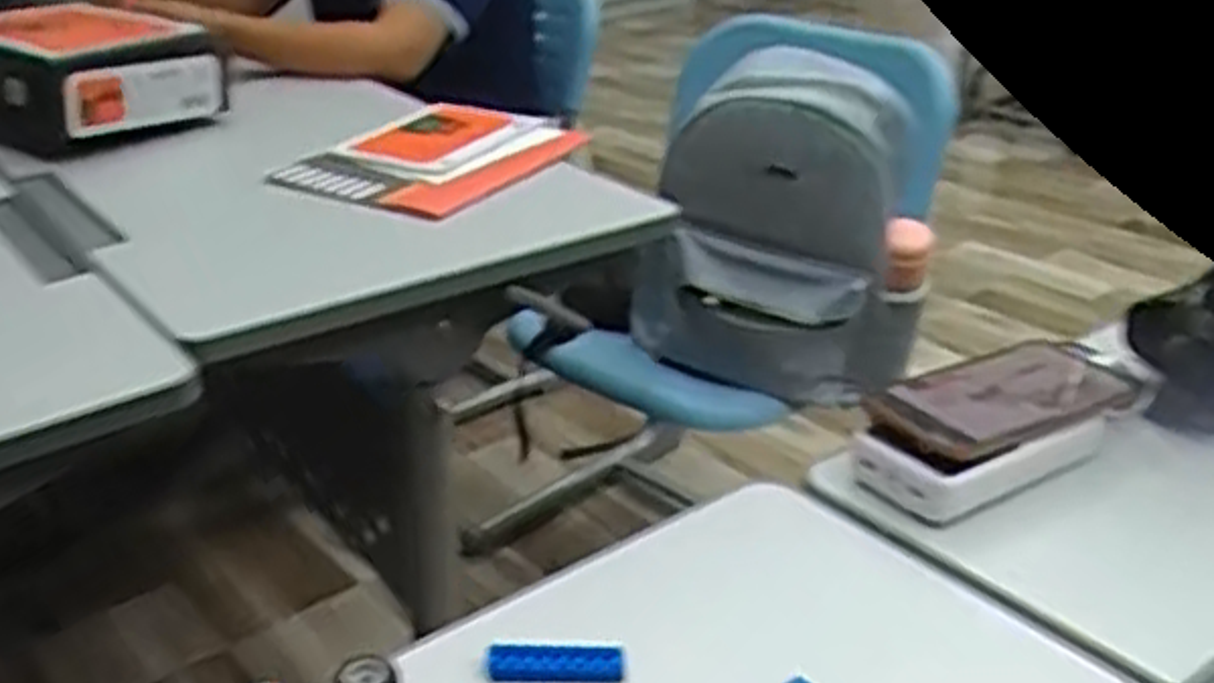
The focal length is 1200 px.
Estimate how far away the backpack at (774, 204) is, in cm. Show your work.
Opposite edges: (788, 46), (790, 404)
Physical size ≈ 39.0 cm
Apparent size = √((790 − 788)² + (404 − 46)²) = 358 px
Depth = focal length × physical size / apparent size = 1200 × 39.0 / 358 = 130.7 cm
